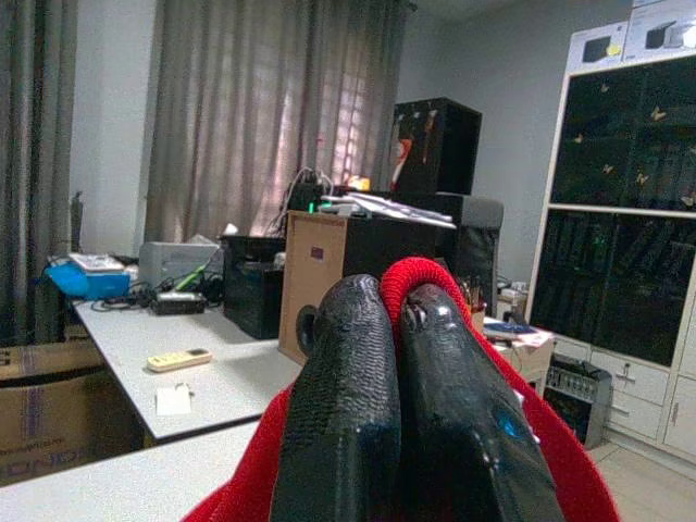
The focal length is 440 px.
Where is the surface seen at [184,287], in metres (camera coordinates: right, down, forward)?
(-0.493, 0.064, 1.295)

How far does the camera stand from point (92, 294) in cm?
122.1

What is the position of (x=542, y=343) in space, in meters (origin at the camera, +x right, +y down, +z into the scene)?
(0.571, 0.229, 1.297)

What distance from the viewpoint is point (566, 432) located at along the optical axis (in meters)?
0.093

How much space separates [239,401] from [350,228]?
1.209 feet

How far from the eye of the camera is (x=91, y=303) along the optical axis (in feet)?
3.923

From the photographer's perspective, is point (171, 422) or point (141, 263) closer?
point (171, 422)

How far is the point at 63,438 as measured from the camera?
1.117 meters

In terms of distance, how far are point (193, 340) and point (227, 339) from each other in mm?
78

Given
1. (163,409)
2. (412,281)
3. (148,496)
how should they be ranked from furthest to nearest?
(163,409) > (148,496) > (412,281)

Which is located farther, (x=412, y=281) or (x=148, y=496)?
(x=148, y=496)

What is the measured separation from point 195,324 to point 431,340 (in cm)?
113.3

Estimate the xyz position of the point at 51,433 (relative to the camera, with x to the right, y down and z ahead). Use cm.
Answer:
(-75.6, 42.1, 109.9)

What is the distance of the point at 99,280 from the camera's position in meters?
1.232

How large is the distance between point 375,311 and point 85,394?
4.294 ft

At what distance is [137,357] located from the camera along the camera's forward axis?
0.887 metres

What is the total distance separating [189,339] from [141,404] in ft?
0.981

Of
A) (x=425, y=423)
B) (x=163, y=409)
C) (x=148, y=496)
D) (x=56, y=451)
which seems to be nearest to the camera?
(x=425, y=423)

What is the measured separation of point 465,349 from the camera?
0.223 feet

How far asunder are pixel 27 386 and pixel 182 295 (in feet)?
1.413

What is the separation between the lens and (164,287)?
1.281m

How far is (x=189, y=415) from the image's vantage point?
0.698 meters
